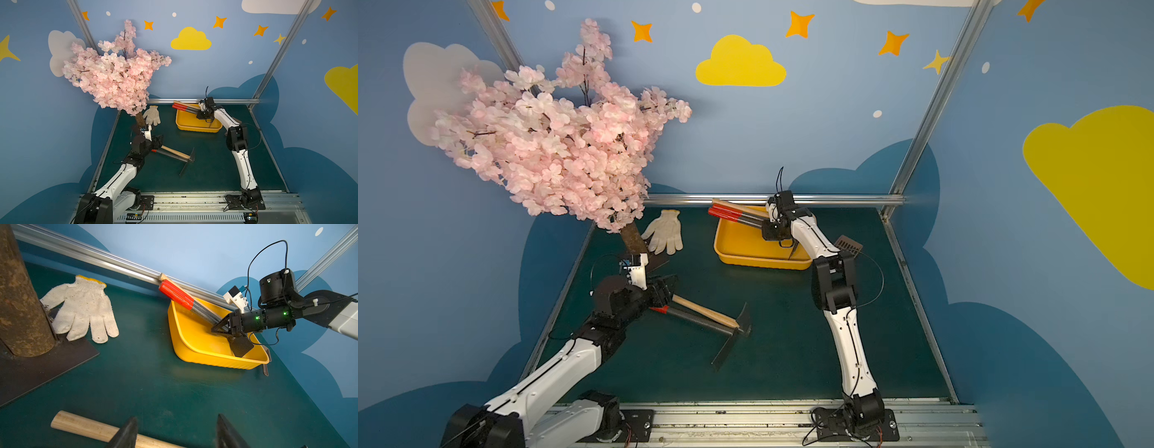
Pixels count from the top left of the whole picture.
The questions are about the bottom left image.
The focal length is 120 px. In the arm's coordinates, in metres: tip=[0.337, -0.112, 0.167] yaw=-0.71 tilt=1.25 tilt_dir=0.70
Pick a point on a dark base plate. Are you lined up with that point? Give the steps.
Dark base plate: pixel (38, 367)
Spot straight below the gripper: (136, 443)
Error right in the picture ~ -0.172 m
Error up in the picture ~ 0.084 m
Picture right, in the arm's axes = (cos(yaw), sin(yaw)) = (cos(-0.71), sin(-0.71)) = (0.758, -0.652)
Picture up, in the arm's axes = (-sin(yaw), cos(yaw)) = (0.652, 0.758)
Move = error right * picture right + error up * picture up = -0.172 * (0.758, -0.652) + 0.084 * (0.652, 0.758) = (-0.076, 0.176) m
Goal = tip + move = (0.337, -0.112) + (-0.076, 0.176) = (0.261, 0.064) m
Distance to move = sqrt((-0.076)**2 + 0.176**2) = 0.192 m
Lined up (within 0.02 m)? 0.192 >= 0.02, so no
